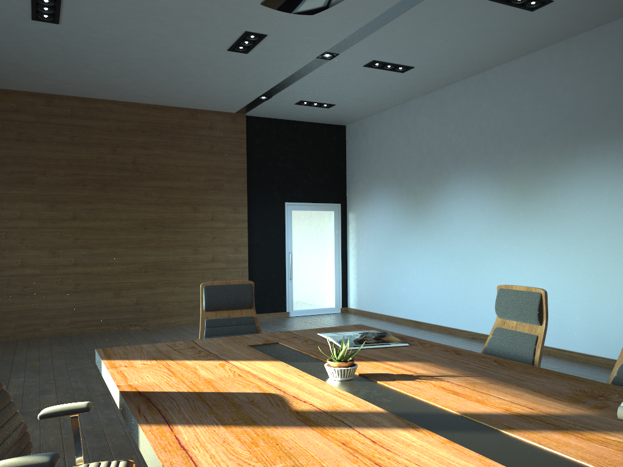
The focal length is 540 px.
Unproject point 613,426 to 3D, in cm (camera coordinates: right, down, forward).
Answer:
(95, 53, 170)

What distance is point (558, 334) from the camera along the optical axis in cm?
642

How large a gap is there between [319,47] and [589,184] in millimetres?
3468

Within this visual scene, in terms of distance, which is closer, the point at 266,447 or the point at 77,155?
the point at 266,447

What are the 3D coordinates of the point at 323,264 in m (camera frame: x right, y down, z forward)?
(0.23, 0.11, 10.54)

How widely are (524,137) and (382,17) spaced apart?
2.48 meters

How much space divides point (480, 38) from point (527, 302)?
4.25 metres

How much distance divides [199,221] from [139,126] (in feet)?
5.95

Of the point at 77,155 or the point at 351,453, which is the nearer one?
the point at 351,453

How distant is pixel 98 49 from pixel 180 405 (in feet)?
18.7

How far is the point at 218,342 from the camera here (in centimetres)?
324

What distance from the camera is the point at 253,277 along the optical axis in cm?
986

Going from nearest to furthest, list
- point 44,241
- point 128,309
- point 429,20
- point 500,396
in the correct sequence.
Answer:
point 500,396 → point 429,20 → point 44,241 → point 128,309

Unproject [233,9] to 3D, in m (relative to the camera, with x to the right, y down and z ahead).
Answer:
(-0.77, -2.47, 5.34)

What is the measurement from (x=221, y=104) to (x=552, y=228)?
18.1 ft

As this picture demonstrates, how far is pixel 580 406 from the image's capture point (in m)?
1.91

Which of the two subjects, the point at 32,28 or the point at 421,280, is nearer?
the point at 32,28

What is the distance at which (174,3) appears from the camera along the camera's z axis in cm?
519

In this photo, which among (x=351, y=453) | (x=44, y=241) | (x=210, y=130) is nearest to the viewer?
(x=351, y=453)

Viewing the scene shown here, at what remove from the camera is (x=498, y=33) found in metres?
6.03

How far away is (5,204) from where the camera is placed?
26.1 ft

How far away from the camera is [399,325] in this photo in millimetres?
9040

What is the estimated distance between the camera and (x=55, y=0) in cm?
512
